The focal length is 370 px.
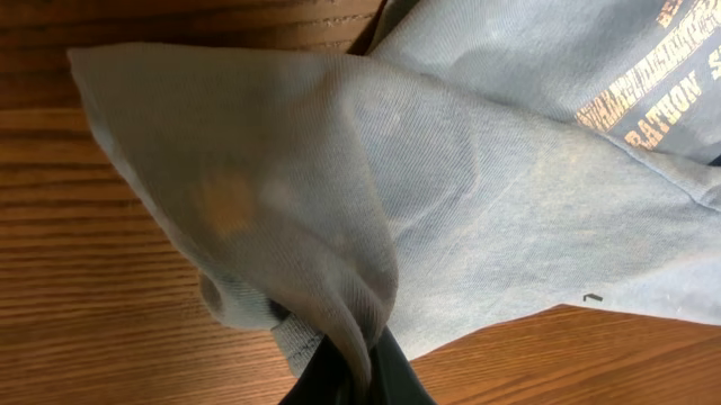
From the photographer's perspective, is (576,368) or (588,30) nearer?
(588,30)

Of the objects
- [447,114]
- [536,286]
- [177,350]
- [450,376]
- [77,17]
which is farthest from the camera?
[450,376]

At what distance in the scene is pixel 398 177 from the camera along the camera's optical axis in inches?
5.01

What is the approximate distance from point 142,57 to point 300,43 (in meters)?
0.042

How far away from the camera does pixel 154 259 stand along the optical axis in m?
0.127

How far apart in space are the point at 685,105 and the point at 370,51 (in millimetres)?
132

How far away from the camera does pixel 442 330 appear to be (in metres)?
0.176

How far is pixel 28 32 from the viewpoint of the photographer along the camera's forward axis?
0.091 meters

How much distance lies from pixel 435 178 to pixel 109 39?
0.343 feet

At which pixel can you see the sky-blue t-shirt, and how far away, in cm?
[452, 225], 14.5 cm

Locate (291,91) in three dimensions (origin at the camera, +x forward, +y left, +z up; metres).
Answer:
(0.107, 0.021, 0.033)

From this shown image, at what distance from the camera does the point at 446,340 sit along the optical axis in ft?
0.590

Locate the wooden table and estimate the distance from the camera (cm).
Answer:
(101, 304), 13.1 cm

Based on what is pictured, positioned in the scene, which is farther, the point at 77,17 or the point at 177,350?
the point at 177,350

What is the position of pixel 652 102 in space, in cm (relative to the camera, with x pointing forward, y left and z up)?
(14.2, -11.4, 4.0)

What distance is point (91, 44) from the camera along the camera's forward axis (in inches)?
3.73

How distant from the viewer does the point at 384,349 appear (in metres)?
0.072

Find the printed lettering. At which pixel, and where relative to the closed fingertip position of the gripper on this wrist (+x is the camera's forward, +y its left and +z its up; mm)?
[678, 99], offset (49, -127, 75)

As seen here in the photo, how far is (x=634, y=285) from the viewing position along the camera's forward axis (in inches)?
7.52

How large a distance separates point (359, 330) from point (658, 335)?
247mm
